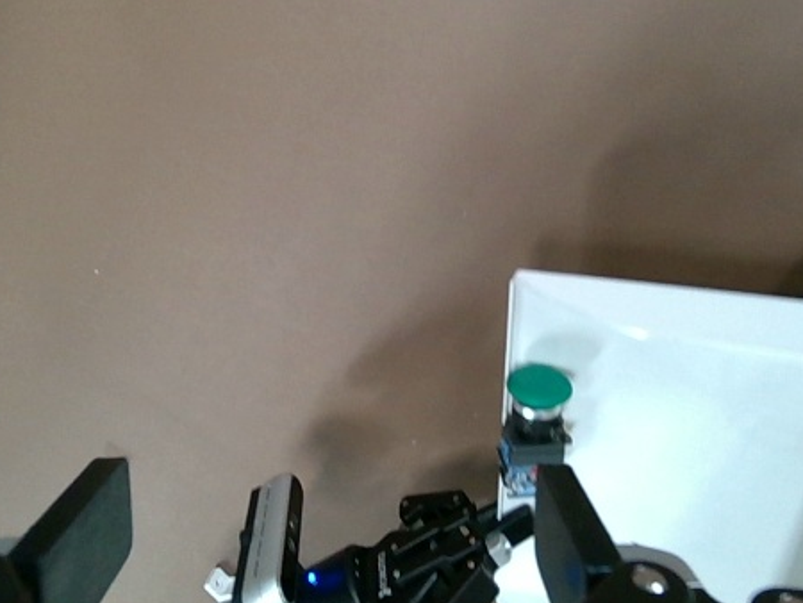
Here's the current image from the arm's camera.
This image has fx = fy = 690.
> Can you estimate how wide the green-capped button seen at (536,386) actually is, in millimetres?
I'd estimate 37 millimetres.
